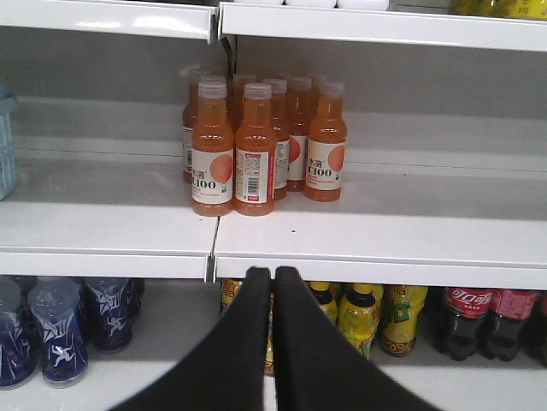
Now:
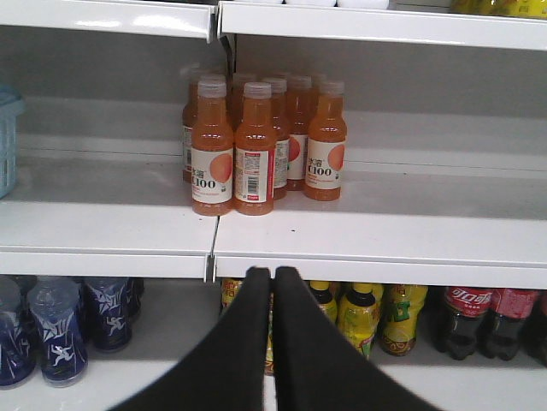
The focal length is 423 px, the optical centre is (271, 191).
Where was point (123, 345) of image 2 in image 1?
[123, 346]
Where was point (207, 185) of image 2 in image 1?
[207, 186]
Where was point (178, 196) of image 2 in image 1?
[178, 197]
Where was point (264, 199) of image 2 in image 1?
[264, 200]
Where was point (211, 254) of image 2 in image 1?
[211, 255]
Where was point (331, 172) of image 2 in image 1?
[331, 173]
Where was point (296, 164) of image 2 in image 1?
[296, 165]
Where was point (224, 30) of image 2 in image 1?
[224, 31]
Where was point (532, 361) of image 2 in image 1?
[531, 362]
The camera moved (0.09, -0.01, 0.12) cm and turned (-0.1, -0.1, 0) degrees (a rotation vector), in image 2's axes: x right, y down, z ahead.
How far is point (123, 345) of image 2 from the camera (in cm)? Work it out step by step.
Match in image 1: (123, 346)
Lens distortion: small
Without the rotation = (123, 346) rotated by (0.1, 0.1, 0) degrees = (124, 345)
Disparity in x = 124 - 123 = 1 px, too small to triangulate
Depth by eye ≈ 78.3 cm
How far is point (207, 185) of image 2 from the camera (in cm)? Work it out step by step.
Match in image 1: (207, 186)
Lens distortion: small
Without the rotation = (207, 186) rotated by (0.1, 0.1, 0) degrees = (208, 185)
Disparity in x = 208 - 207 = 1 px, too small to triangulate
Depth by eye ≈ 62.7 cm
